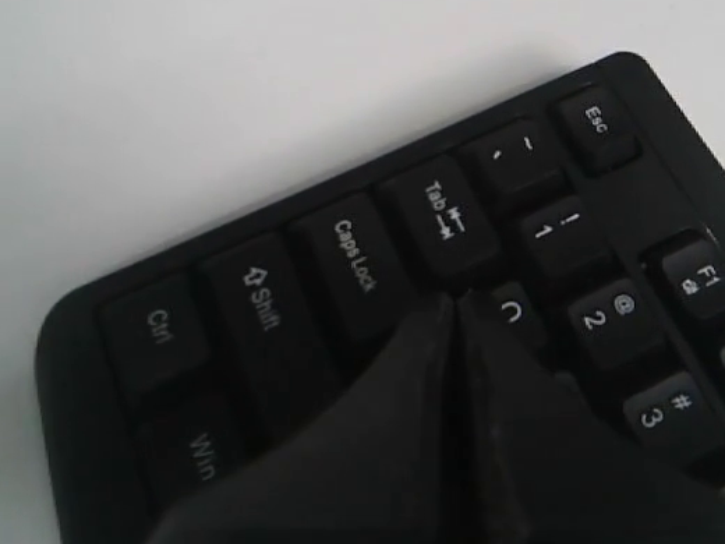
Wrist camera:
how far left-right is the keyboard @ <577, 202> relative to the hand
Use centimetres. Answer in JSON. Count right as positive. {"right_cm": 2.5}
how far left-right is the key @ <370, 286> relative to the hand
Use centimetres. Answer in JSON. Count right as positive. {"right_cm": -1.6}
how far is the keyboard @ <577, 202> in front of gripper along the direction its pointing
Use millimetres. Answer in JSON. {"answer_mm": 26}
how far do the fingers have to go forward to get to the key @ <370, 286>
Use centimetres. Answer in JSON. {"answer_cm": 1.5}
